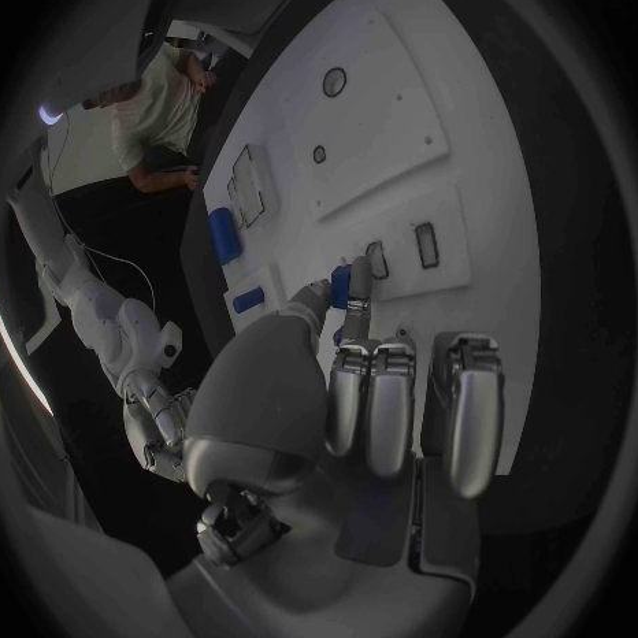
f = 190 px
How far into the scene is the spot at [245, 197], counting from the camera?
1. 31.6 centimeters 2. 17.7 centimeters
Answer:
2
Which is farther from the spot the photo was taken from, the spot at [270, 267] or the spot at [289, 200]?
1. the spot at [270, 267] 2. the spot at [289, 200]
Answer:
1
Guess how far the spot at [349, 177] is from the lens.
1. 20.4 centimeters 2. 11.9 centimeters
Answer:
2
Next, the distance between the spot at [349, 177] and the spot at [289, 200].
1. 7.0 centimeters 2. 13.8 centimeters
Answer:
1
At what distance from the camera does the spot at [256, 128] appear?
1. 7.2 centimeters 2. 15.7 centimeters
Answer:
2
Depth reading at the spot at [297, 118]?
1. 6.7 centimeters 2. 12.2 centimeters
Answer:
2
